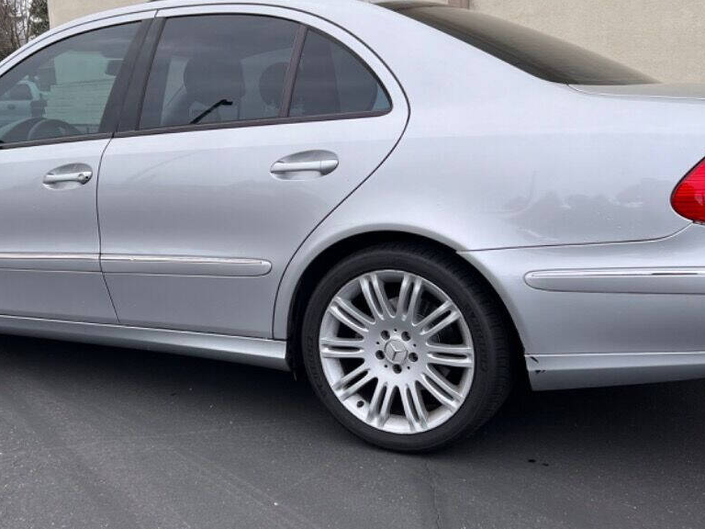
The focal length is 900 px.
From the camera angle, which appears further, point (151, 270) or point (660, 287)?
point (151, 270)

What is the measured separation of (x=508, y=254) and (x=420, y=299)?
37 cm

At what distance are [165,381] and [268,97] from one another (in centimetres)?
147

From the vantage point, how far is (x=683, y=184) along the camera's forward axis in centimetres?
264

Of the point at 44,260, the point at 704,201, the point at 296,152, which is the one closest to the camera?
the point at 704,201

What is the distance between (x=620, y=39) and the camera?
8.20 meters

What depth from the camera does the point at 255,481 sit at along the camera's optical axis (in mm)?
3046

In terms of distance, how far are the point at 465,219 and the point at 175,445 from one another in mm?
1394

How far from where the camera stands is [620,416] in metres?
3.58

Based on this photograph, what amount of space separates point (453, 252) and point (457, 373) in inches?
17.6

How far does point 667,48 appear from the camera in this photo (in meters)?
7.92

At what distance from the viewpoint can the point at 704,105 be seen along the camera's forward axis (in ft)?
8.87

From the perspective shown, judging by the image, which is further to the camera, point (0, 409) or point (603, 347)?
point (0, 409)

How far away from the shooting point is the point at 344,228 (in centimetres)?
304

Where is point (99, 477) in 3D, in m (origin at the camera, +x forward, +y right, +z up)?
(3.07, -0.88, -0.74)

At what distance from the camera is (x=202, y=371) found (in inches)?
164

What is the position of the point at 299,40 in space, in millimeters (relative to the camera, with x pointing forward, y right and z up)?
(3301, -195, 816)

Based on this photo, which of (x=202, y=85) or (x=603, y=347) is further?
(x=202, y=85)

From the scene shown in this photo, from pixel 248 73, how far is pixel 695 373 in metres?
1.87

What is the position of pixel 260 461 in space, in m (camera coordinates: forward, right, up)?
(3.21, -0.33, -0.71)

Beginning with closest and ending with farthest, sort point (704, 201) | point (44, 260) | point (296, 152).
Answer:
point (704, 201)
point (296, 152)
point (44, 260)

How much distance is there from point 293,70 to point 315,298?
2.74 feet

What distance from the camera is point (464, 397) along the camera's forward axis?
9.94 ft
